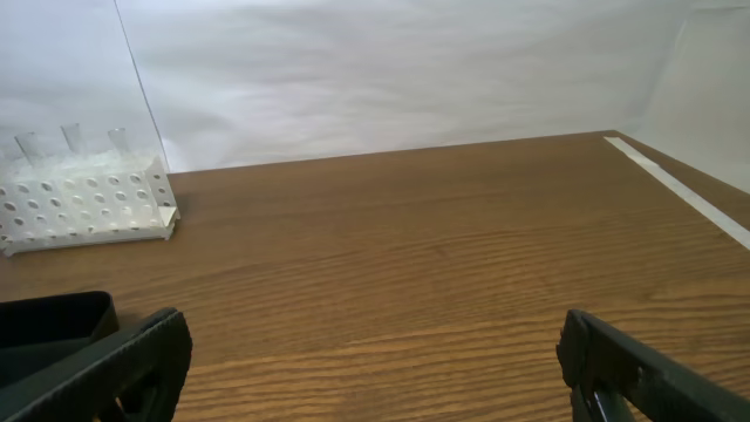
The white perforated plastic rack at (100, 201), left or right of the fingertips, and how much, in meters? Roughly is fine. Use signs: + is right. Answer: -0.32
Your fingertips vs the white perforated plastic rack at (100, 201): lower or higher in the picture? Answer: lower
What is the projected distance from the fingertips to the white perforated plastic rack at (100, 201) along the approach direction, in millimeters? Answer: 267
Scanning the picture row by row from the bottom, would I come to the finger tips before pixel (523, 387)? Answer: no
